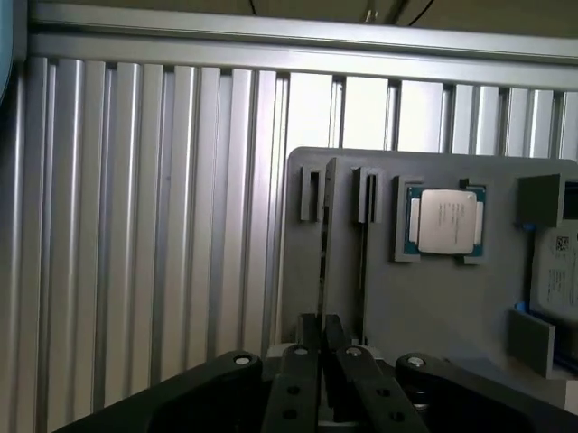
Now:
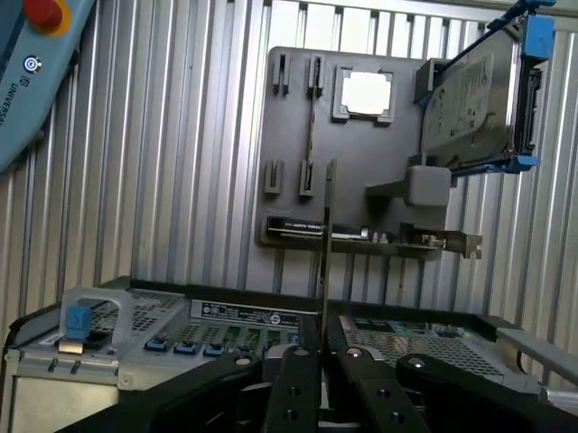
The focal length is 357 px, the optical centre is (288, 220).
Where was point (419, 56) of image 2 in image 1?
[519, 149]
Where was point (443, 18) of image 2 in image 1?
[555, 90]
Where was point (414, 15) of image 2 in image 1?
[509, 88]
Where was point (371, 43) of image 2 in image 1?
[444, 131]
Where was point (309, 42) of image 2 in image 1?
[350, 134]
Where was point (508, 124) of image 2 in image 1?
out of view
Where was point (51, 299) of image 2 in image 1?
out of view
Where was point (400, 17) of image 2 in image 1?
[488, 91]
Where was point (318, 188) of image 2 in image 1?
hidden
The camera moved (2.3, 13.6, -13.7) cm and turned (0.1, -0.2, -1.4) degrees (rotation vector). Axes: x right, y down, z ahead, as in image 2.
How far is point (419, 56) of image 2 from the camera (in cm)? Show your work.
In image 1: (519, 149)
Lens distortion: small
Without the rotation = (519, 149) rotated by (-0.1, 0.2, 1.4) degrees = (522, 155)
Shift in x = 522 - 419 = 103 px
Pixels from centre = 522 - 288 = 234 px
Depth = (focal length * move right - pixels from centre * move ahead) / shift = (357 * 2.3 - 234 * (-13.7)) / 103 = (821.1 - (-3205.8)) / 103 = 4026.9 / 103 = 39.1 cm
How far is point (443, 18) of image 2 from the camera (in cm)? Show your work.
In image 1: (555, 90)
Lens distortion: small
Without the rotation = (555, 90) rotated by (-0.1, 0.2, 1.4) degrees = (560, 97)
Shift in x = 560 - 443 = 117 px
Pixels from centre = 560 - 288 = 272 px
Depth = (focal length * move right - pixels from centre * move ahead) / shift = (357 * 2.3 - 272 * (-13.7)) / 117 = (821.1 - (-3726.4)) / 117 = 4547.5 / 117 = 38.9 cm
